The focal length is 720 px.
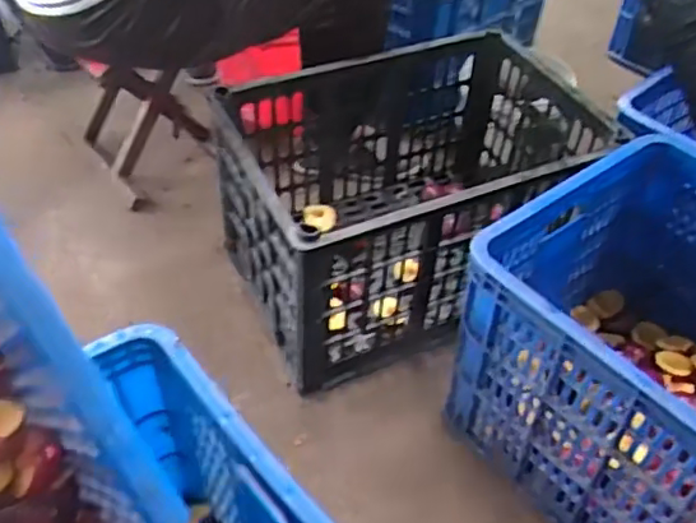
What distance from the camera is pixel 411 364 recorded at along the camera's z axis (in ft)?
3.410

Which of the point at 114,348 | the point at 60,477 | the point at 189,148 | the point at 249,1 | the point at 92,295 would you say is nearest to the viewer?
the point at 60,477

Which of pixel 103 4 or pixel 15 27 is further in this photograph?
pixel 15 27

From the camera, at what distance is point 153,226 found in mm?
1211

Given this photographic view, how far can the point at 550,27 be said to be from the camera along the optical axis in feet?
6.490

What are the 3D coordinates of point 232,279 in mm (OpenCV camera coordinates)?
(-182, 29, 1134)

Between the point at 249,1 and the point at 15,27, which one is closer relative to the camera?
the point at 249,1

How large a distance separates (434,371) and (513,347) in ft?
0.826

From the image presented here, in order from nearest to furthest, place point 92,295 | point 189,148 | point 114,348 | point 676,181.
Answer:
point 114,348, point 676,181, point 92,295, point 189,148

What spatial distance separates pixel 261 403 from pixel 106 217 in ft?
1.442

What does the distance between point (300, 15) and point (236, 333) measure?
50.4 cm

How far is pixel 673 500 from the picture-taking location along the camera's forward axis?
0.696m

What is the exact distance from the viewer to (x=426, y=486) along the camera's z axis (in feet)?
3.003

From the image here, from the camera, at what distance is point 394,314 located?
986mm

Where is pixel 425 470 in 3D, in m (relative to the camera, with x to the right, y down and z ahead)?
(0.099, 0.268, 0.926)

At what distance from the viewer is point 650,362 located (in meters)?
1.003

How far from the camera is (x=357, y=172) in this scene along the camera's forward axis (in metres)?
1.214

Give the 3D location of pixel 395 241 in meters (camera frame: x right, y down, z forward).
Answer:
(0.058, -0.024, 0.868)

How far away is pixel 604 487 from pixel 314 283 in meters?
0.398

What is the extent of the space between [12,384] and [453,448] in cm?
60.1

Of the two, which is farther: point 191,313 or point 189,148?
point 189,148

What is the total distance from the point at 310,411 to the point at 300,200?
1.163 ft

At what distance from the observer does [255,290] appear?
107.5 cm
